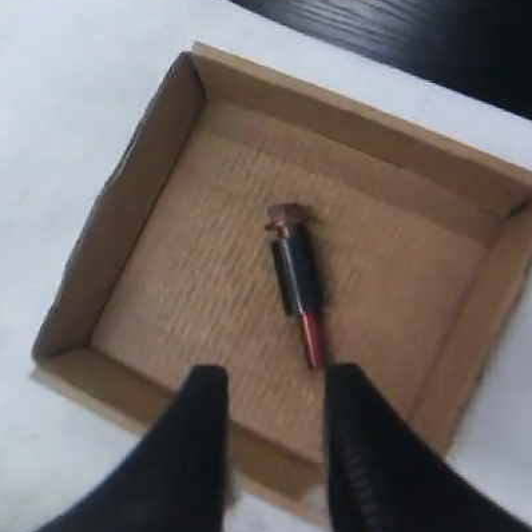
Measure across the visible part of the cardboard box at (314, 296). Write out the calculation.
True size ≈ 16.5 cm
Opposite edges: (99, 196), (479, 373)
Apparent size = √((479 - 99)² + (373 - 196)²) = 419 px
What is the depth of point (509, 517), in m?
0.07
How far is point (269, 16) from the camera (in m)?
0.31
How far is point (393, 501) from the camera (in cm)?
7.4
